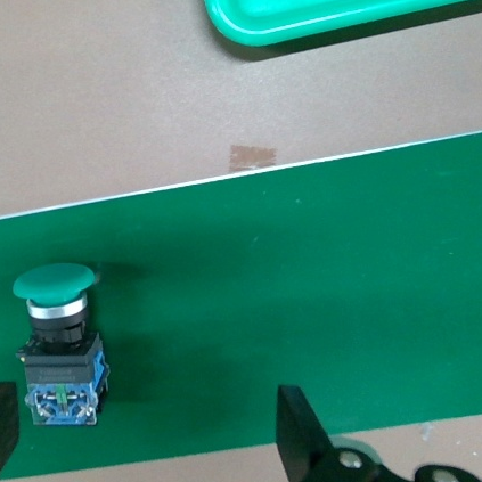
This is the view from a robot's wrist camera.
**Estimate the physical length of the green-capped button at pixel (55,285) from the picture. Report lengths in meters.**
0.040 meters.

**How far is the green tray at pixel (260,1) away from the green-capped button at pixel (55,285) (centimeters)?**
20.8 centimeters.

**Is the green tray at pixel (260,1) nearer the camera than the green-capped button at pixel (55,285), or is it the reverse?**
The green-capped button.

